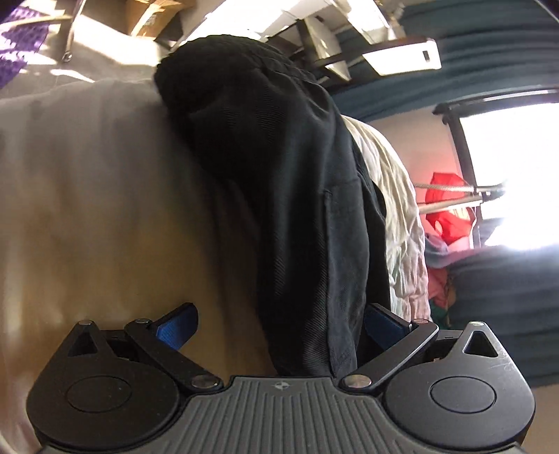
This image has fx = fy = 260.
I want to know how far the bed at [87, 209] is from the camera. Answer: Looks like 104 mm.
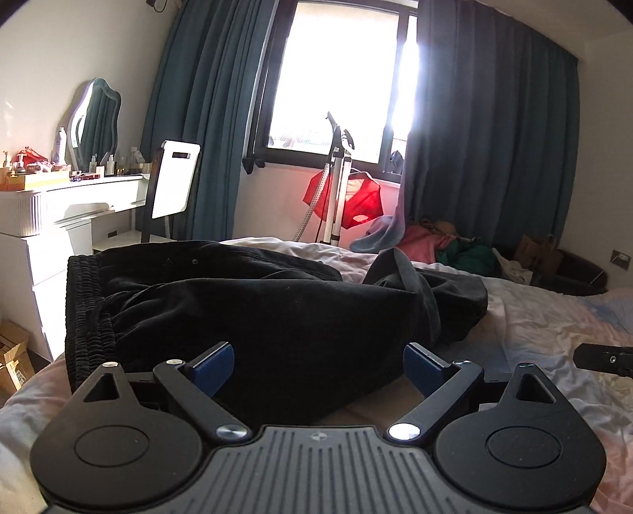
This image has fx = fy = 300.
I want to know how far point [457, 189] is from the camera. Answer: Looks like 1690 mm.
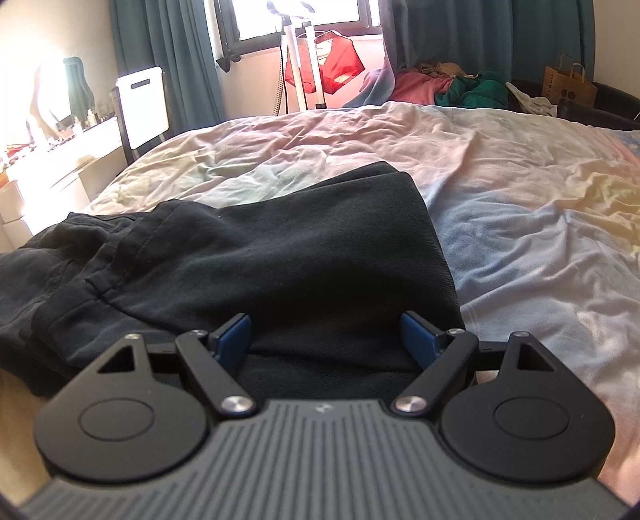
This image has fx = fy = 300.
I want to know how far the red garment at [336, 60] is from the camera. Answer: Looks like 1165 mm.
